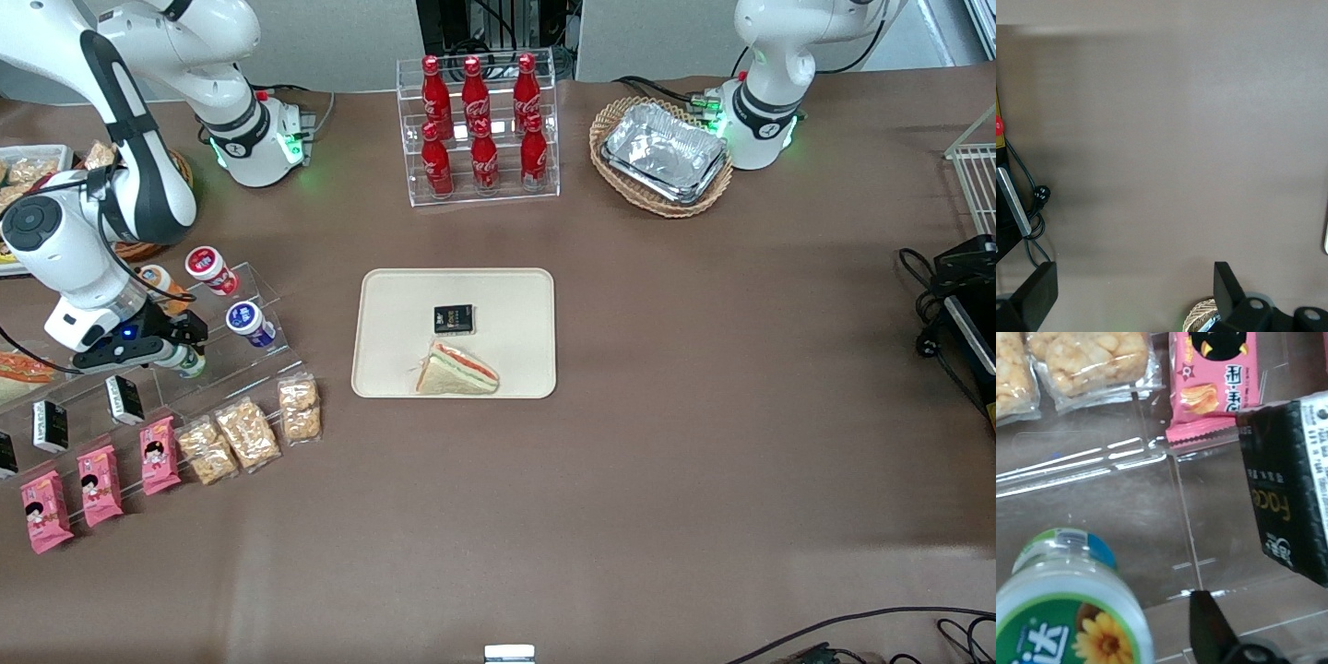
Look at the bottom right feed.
**How far away is the green gum at (1063, 634) from the hand's fingertips?**
Around 1.6 inches

